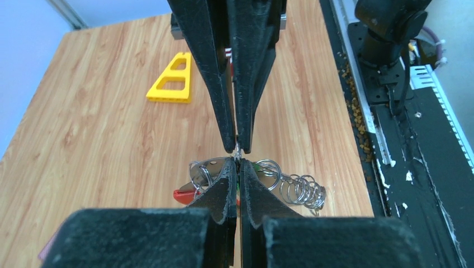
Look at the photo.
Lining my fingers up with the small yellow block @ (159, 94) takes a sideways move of 0.167 m to the left.
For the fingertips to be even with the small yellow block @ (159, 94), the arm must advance 0.294 m.
